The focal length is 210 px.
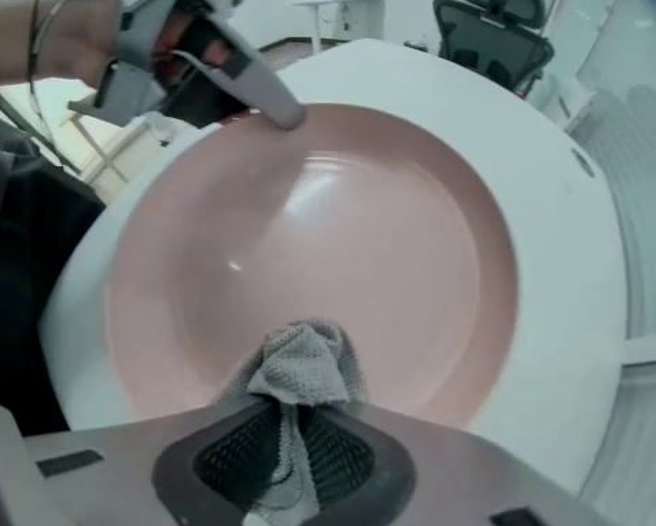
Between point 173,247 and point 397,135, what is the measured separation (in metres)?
0.198

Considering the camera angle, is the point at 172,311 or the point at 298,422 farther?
the point at 172,311

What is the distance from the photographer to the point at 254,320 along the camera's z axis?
127 millimetres

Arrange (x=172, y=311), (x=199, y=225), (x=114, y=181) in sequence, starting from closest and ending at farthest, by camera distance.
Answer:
1. (x=172, y=311)
2. (x=199, y=225)
3. (x=114, y=181)

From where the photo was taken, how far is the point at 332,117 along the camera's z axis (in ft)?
0.509

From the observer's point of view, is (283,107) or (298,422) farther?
(283,107)

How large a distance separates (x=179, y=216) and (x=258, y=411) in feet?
0.531

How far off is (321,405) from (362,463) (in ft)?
0.112

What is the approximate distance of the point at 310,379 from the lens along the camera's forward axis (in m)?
0.090

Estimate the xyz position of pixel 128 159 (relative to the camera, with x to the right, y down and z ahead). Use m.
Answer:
(-1.694, -0.980, 1.245)

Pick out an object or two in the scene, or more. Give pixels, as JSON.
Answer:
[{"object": "bunched grey cloth", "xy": [303, 361]}]

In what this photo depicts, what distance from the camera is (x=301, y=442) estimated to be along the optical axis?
3.26 inches

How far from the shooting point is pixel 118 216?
15.6cm

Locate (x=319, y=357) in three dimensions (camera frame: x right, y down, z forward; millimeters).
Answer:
(-4, 48, 99)

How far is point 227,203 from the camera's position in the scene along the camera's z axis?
0.160 meters

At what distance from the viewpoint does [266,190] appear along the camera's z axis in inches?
6.48

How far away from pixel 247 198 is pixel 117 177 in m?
2.079

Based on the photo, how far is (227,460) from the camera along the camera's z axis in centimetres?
5.0
